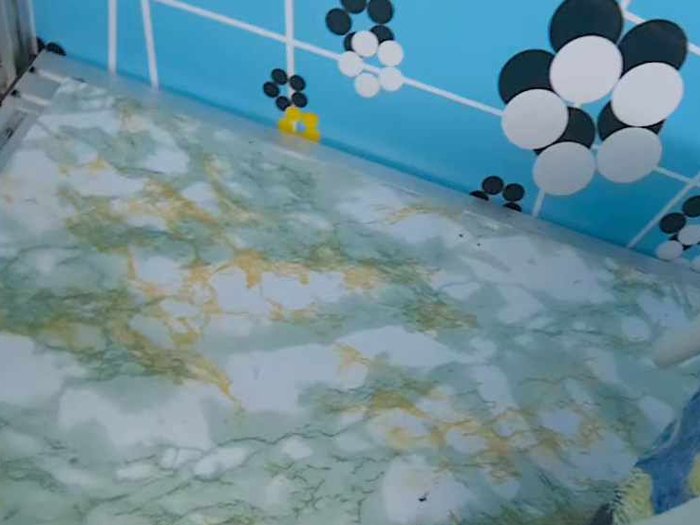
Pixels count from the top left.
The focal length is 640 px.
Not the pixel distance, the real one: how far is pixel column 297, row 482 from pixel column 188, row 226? About 19.2 centimetres.
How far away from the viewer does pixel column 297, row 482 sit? About 37.9 centimetres.
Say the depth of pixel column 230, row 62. About 55.8 centimetres.
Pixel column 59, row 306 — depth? About 40.8 centimetres.
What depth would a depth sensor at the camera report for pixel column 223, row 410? About 39.4 centimetres.
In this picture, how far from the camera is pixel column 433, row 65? About 52.9 centimetres.
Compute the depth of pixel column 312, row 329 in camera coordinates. About 44.5 centimetres.
